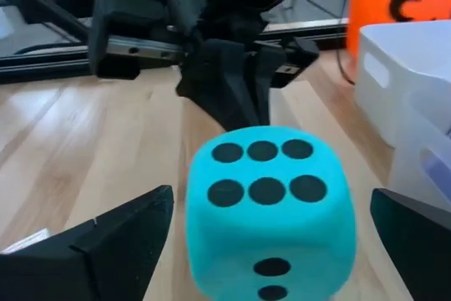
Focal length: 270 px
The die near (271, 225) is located 1.2cm from the end effector's fingertips.
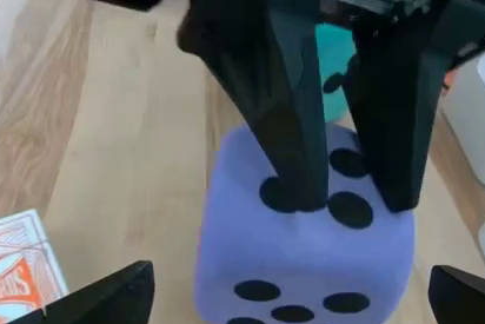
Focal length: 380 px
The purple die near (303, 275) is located 2.0cm from the end effector's fingertips.
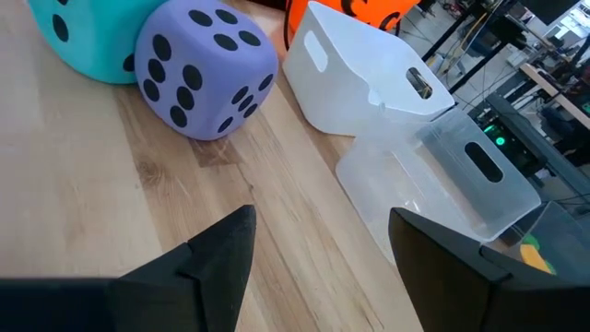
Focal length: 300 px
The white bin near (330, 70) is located 22.0cm from the end effector's fingertips.
